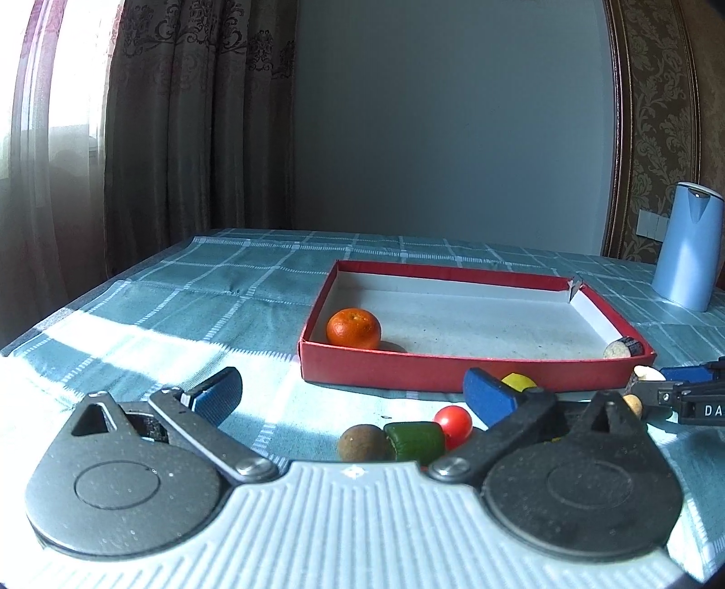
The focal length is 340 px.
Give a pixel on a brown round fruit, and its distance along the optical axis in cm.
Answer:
(362,443), 16.3 cm

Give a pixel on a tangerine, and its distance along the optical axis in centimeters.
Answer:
(354, 328), 25.5 centimeters

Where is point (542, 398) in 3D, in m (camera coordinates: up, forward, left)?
(-0.033, 0.086, -0.056)

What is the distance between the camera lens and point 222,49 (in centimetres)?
78.6

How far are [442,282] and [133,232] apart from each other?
31.89 inches

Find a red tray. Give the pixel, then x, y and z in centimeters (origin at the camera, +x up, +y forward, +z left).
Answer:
[453, 376], at (-6.1, 22.3, -6.9)

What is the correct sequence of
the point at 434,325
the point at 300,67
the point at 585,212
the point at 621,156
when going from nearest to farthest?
1. the point at 434,325
2. the point at 621,156
3. the point at 585,212
4. the point at 300,67

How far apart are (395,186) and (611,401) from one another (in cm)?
123.4

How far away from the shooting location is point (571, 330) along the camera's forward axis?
322 mm

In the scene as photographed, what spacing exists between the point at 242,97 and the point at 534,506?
115.8cm

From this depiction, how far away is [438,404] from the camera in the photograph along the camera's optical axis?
222mm

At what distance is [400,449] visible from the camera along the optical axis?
0.530 feet

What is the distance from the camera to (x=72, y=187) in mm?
548

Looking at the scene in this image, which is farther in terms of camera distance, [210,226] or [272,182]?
[272,182]

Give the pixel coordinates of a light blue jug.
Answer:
[688,258]

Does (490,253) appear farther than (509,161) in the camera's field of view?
No

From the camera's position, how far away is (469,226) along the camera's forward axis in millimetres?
1189

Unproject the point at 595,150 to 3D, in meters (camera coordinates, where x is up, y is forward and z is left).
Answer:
(0.482, 0.888, -0.842)

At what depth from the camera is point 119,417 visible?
0.070 metres

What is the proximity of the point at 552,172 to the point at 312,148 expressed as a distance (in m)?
0.924

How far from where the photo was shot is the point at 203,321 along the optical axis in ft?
1.015
